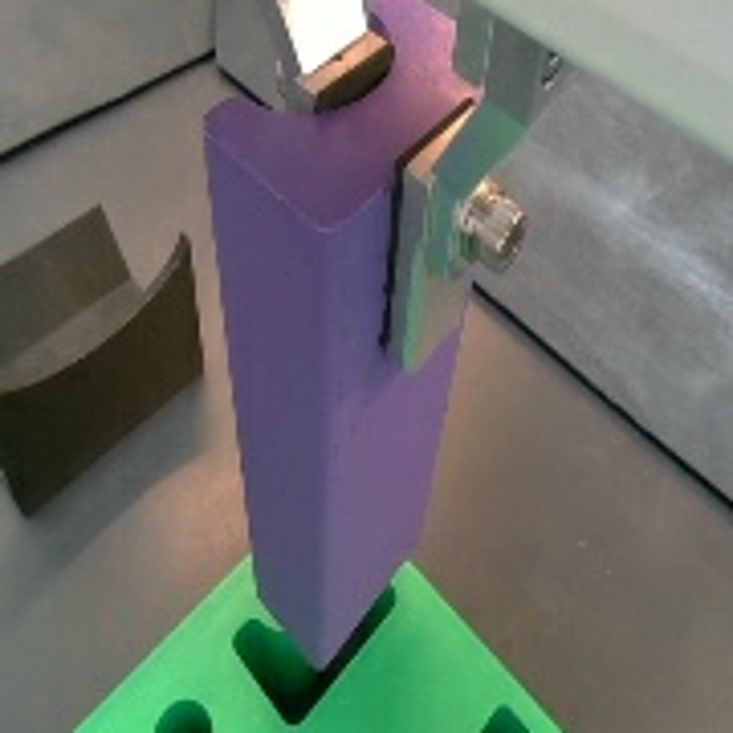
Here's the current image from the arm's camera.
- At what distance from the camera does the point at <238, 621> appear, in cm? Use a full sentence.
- The point at <238, 621> lies at roughly 25.1 centimeters from the camera.
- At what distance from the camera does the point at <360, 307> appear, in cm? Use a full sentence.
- The point at <360, 307> lies at roughly 13.1 centimeters from the camera.
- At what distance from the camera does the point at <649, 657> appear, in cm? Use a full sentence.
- The point at <649, 657> lies at roughly 31.3 centimeters from the camera.
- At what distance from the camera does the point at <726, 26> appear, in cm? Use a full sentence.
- The point at <726, 26> lies at roughly 6.2 centimeters from the camera.
